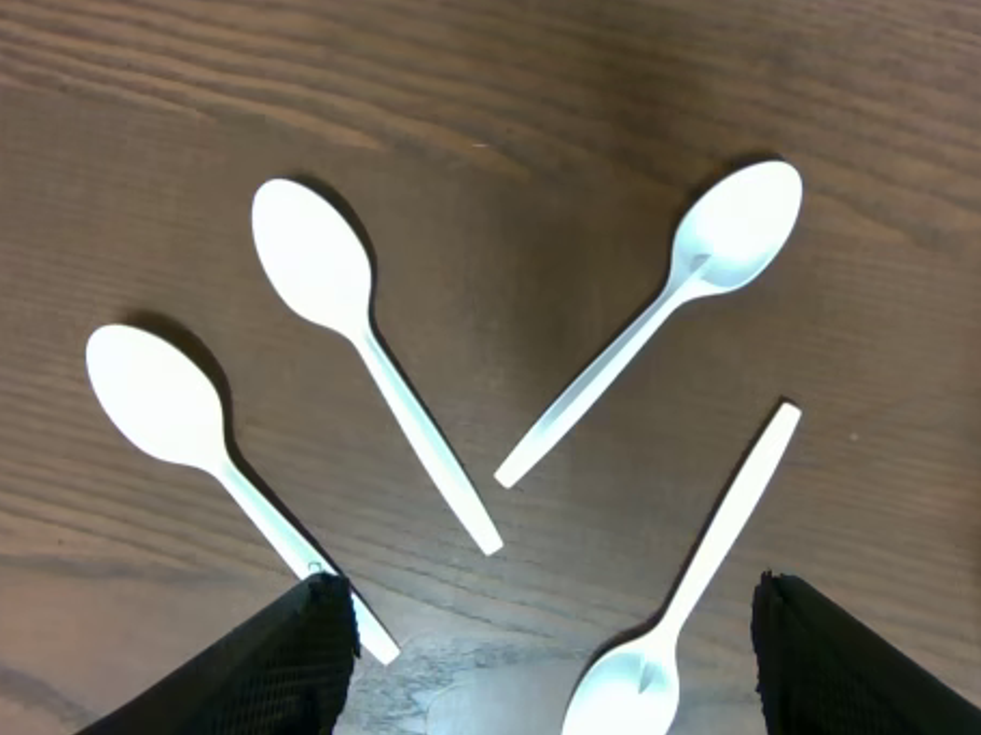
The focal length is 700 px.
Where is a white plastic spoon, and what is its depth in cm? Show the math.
Location: (313, 257)
Edges: (267, 181), (490, 552)
Size in pixels = sqrt((490 - 267)**2 + (552 - 181)**2) = 433 px
True size ~ 16.9 cm
Distance = focal length * true size / size in pixels = 700 * 16.9 / 433 = 27.3 cm
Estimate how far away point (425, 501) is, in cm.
27.6
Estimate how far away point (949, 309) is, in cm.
28.7
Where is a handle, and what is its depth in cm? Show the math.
Location: (423, 436)
Edges: (364, 335), (493, 551)
Size in pixels = sqrt((493 - 364)**2 + (551 - 335)**2) = 252 px
True size ~ 10.0 cm
Distance = focal length * true size / size in pixels = 700 * 10.0 / 252 = 27.8 cm
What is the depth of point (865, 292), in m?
0.287
